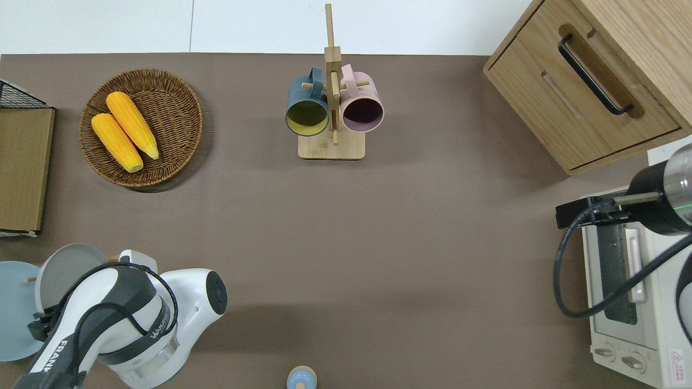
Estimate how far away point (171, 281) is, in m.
0.566
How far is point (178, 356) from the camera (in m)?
0.511
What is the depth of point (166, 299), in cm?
55.3
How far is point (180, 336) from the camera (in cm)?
51.5
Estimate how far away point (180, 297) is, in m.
0.549
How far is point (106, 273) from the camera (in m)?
0.467
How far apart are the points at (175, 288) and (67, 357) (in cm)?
17.1
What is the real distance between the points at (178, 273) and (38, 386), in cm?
22.4
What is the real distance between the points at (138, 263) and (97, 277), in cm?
17.3
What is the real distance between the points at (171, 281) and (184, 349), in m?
0.103
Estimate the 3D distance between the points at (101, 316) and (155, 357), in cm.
9.9
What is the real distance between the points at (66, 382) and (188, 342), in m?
0.161
